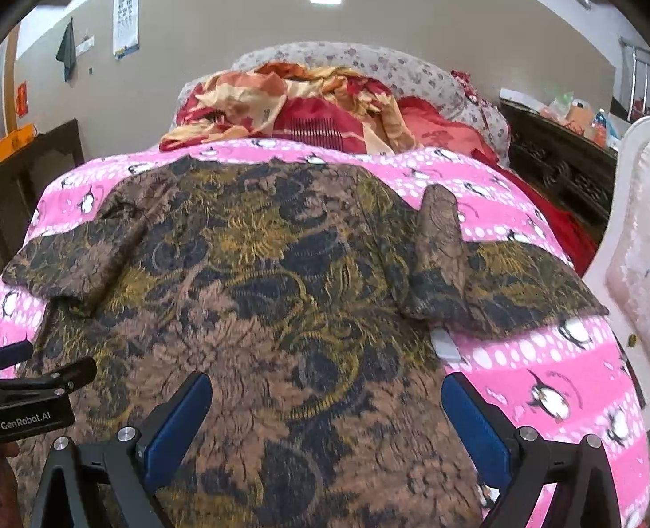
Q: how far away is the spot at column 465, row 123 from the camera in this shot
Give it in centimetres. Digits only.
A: 83.9
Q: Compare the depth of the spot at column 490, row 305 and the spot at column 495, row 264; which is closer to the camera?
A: spot at column 490, row 305
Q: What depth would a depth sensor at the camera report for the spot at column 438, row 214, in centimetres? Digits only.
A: 25.1
